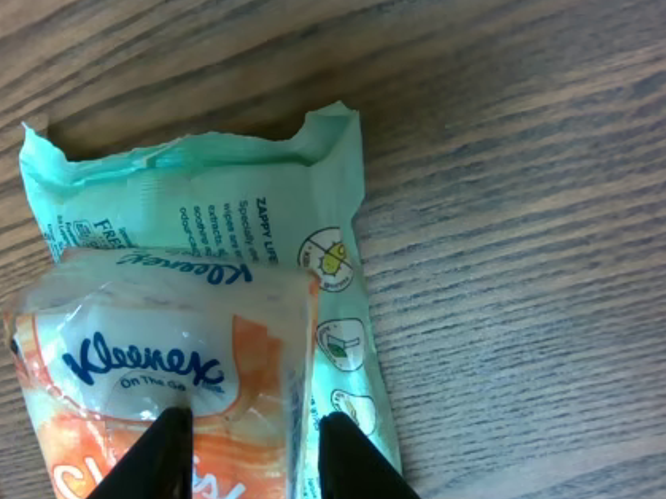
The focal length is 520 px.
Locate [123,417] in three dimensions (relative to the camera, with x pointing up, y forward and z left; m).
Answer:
(-0.032, 0.094, 0.040)

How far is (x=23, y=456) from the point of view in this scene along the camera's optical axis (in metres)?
0.16

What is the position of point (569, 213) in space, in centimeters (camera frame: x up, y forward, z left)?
(0.8, 12.3, -5.2)

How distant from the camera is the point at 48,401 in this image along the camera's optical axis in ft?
0.32

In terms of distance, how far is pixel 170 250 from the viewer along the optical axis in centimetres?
10.3

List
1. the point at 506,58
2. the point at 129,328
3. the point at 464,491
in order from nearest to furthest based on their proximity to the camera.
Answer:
the point at 129,328, the point at 506,58, the point at 464,491

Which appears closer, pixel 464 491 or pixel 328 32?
pixel 328 32

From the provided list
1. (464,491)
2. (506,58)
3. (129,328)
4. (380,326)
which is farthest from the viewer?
(464,491)

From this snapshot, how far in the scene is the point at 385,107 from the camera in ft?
0.38

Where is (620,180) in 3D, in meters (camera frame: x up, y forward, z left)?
(0.015, 0.120, -0.062)

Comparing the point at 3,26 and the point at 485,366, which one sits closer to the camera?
the point at 3,26

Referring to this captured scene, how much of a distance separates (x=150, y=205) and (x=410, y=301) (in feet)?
0.23

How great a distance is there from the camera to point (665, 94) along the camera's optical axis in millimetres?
113

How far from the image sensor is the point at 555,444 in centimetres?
14.9

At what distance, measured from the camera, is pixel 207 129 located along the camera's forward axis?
4.63 inches

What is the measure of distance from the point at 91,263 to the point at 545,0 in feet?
0.34

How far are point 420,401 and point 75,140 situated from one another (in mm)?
113

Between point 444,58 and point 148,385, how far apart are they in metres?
0.09

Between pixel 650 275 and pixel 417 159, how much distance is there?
0.06 metres

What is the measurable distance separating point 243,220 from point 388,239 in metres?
0.04

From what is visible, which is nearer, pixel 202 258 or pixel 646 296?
pixel 202 258

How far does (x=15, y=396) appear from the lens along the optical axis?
0.15 m

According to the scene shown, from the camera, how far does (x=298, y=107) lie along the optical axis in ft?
0.38
